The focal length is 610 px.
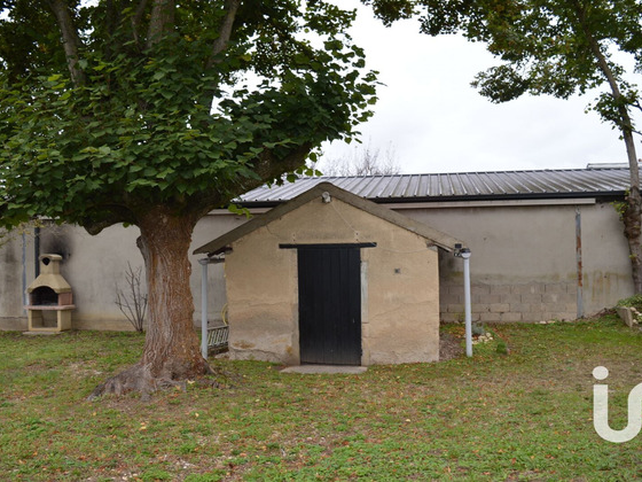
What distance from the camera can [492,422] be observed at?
6495 millimetres

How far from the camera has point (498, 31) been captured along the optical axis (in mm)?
10448

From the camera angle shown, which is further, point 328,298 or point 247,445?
point 328,298

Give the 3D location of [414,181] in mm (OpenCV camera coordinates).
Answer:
(2528, -1601, 16630)

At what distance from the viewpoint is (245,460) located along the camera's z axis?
5.43 m

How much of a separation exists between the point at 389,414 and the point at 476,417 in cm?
95

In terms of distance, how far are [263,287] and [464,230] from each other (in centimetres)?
548

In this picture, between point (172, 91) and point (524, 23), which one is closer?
point (172, 91)

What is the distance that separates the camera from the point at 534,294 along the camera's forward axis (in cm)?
1335

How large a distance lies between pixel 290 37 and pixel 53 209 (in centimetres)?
544

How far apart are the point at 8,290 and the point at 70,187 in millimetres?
9541

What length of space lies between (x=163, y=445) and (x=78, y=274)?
960 cm

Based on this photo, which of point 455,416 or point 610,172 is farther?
point 610,172

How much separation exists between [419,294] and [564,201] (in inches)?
204

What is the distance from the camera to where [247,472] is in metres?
5.14

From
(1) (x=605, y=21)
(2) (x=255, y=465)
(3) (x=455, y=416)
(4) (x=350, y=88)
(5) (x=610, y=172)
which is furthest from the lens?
(5) (x=610, y=172)

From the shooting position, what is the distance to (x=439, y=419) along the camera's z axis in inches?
263

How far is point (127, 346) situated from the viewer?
11.9 metres

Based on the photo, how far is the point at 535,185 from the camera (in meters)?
14.5

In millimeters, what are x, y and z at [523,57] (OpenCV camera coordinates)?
(4784, -4331, 14617)

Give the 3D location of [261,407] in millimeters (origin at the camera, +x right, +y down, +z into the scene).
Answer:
(-705, 1986, 7220)

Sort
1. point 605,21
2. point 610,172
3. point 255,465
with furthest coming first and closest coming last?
point 610,172 → point 605,21 → point 255,465

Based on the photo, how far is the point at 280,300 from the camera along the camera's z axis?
1014cm
